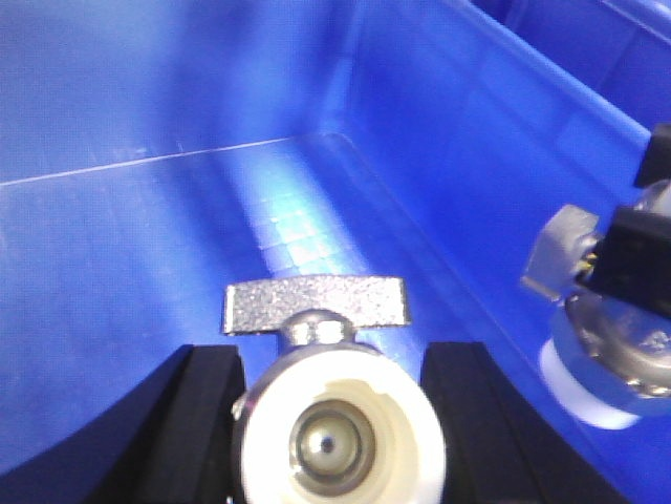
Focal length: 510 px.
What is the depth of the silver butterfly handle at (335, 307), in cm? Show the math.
Physical span ≈ 3.9 cm
Endpoints: (223, 316), (406, 302)
Span in the image = √((406 - 223)² + (316 - 302)²) = 184 px
Depth = focal length · physical span / span in the image = 510 · 3.9 / 184 = 10.8 cm
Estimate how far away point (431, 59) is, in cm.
34.6
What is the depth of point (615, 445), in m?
0.285
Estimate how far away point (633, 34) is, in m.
0.386
